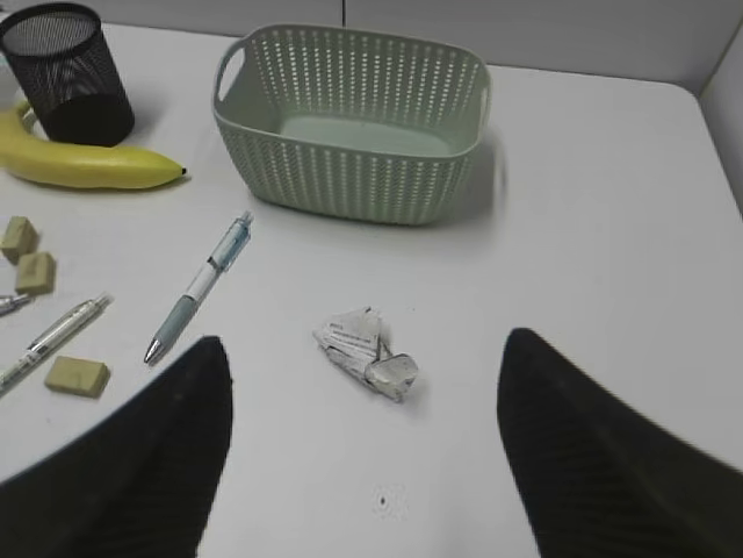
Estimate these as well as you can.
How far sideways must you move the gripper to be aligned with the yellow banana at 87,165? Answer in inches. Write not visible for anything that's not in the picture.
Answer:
8.7 to the left
